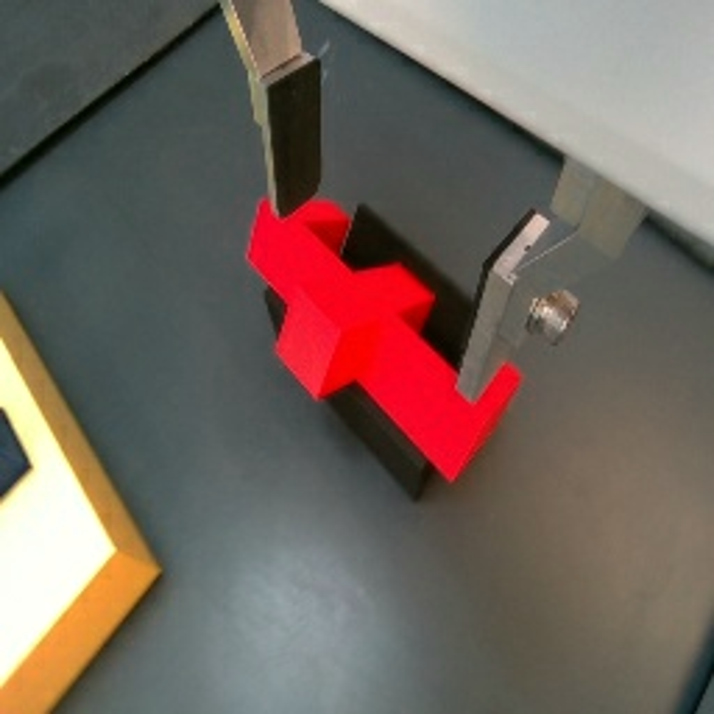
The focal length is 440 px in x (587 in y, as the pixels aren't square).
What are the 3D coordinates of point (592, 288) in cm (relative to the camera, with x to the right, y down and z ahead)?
(17.0, -3.7, 30.1)

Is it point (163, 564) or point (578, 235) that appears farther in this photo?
point (163, 564)

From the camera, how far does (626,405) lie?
269 millimetres

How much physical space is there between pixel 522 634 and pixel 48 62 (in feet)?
1.606

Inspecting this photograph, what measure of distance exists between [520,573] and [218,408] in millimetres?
197

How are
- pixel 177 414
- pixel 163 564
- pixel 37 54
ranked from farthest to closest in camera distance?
pixel 37 54 > pixel 177 414 > pixel 163 564

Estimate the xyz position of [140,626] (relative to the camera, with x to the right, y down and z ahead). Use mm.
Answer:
(-116, 112, 242)

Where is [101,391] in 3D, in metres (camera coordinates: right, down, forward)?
(-0.169, 0.016, 0.297)

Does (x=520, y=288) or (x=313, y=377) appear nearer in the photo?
(x=520, y=288)

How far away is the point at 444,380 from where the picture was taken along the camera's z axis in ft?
0.672

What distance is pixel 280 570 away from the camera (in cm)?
24.8

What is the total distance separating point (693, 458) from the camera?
25.5 centimetres

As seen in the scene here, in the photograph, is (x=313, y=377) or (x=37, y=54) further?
(x=37, y=54)

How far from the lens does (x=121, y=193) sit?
0.365 m

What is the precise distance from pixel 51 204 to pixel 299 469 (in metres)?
0.284

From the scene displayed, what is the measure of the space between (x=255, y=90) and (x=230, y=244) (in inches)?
7.98

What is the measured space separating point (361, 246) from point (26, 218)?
28.7 centimetres

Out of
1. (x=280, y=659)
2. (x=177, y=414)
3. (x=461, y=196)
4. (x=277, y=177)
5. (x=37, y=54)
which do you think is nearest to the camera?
(x=277, y=177)

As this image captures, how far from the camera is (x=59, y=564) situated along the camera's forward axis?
20.3 cm

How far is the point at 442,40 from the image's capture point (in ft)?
0.240

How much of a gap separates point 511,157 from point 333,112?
15.4 centimetres

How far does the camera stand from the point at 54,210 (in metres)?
0.363

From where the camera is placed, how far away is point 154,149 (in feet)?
1.252
